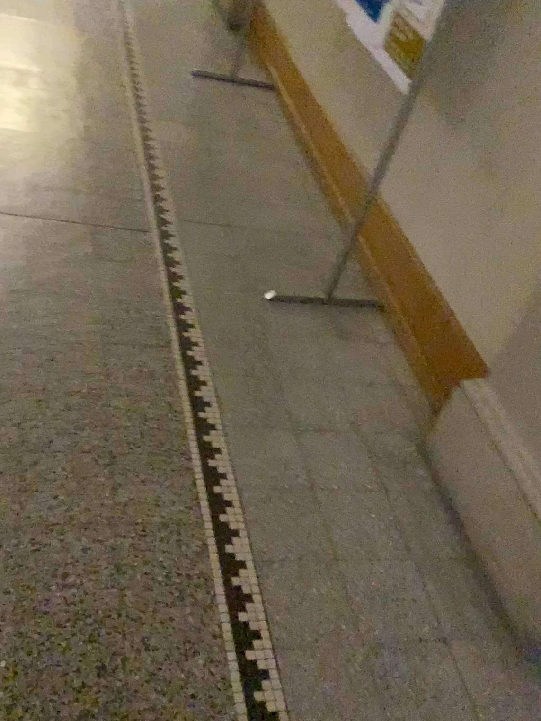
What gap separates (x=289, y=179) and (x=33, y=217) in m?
1.17

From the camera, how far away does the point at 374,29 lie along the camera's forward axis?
224cm

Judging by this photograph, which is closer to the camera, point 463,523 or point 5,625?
point 5,625

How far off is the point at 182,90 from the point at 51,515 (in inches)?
102

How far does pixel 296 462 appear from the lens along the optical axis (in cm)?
194

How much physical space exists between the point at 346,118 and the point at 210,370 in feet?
4.85

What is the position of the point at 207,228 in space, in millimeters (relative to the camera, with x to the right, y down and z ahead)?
(-227, -476, 2686)

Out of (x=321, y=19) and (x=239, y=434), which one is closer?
(x=239, y=434)

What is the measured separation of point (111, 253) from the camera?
2411 mm

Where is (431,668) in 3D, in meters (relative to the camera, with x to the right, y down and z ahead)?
(0.33, 0.64, 1.60)

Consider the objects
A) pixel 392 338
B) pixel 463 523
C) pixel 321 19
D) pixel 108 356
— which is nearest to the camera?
pixel 463 523

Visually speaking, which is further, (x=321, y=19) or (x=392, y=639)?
(x=321, y=19)

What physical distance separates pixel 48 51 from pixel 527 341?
278cm

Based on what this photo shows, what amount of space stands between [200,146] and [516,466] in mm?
2022

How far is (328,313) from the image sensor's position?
2.50 m

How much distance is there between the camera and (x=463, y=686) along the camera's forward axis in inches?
62.8

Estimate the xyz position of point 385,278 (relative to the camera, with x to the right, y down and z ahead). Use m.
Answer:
(0.40, -0.29, 2.64)

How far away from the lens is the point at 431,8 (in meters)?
1.99

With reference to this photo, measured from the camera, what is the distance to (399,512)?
1.91 metres

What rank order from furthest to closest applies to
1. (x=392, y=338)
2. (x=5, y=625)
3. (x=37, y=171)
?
(x=37, y=171), (x=392, y=338), (x=5, y=625)

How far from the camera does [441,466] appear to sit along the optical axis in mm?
2031

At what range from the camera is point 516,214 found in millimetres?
2027

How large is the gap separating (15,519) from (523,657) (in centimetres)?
114
